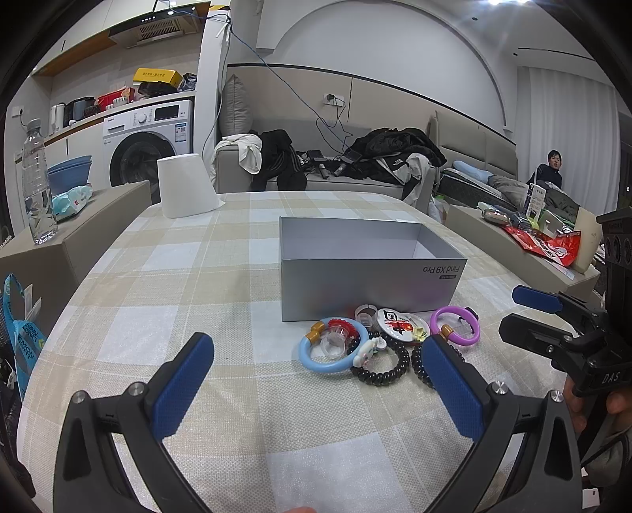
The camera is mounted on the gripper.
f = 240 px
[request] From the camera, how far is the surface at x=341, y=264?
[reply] 0.19 meters.
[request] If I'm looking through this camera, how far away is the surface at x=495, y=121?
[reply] 2.01 meters.
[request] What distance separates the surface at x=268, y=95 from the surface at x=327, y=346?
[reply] 1.90 meters.
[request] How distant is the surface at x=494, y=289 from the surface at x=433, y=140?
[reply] 2.24 meters.
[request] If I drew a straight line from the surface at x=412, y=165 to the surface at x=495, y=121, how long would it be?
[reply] 2.19 meters.
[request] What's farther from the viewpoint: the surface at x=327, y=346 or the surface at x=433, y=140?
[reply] The surface at x=433, y=140.
